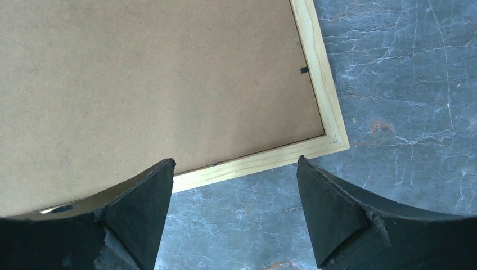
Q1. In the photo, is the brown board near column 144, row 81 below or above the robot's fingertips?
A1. above

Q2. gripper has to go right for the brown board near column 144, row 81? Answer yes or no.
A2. no

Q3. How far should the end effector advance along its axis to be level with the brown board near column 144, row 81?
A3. 3.9 inches

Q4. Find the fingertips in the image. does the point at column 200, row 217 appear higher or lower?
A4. lower

